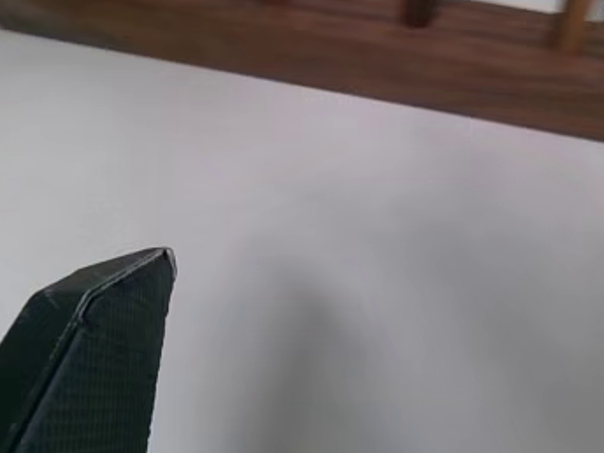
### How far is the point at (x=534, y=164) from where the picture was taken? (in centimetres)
Its depth is about 16.4 centimetres.

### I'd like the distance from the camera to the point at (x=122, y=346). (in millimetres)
It's about 81 millimetres away.

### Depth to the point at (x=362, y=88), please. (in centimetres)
Looks like 17.9 centimetres.

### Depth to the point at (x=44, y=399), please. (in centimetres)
Around 6.4 centimetres.

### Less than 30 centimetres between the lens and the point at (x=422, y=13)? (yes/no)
yes

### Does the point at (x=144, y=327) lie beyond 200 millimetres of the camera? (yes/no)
no

